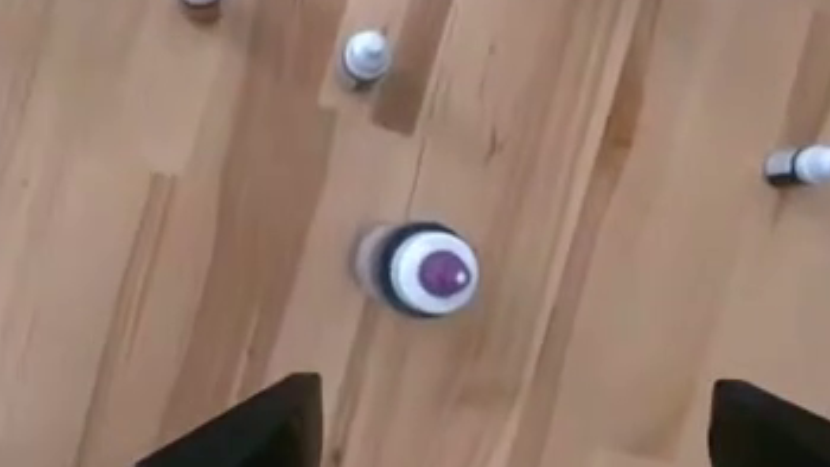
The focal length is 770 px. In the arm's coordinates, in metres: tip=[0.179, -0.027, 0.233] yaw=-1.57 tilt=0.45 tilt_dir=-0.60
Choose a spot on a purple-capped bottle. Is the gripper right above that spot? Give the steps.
Purple-capped bottle: at (425, 271)
Going straight down, the gripper lands at: (343, 335)
Gap right in the image ≈ 0.015 m
Gap up in the image ≈ 0.025 m
Image right, in the arm's axes = (cos(yaw), sin(yaw)) = (cos(-1.57), sin(-1.57)) = (0.001, -1.000)
Image up, in the arm's axes = (-sin(yaw), cos(yaw)) = (1.000, 0.001)
Move = gap right × image right + gap up × image up = 0.015 × (0.001, -1.000) + 0.025 × (1.000, 0.001) = (0.025, -0.015) m
Target = tip + move = (0.179, -0.027) + (0.025, -0.015) = (0.204, -0.042) m
Distance to move = √(0.025² + (-0.015)²) = 0.029 m
Lined up (within 0.02 m)? 0.029 ≥ 0.02, so no
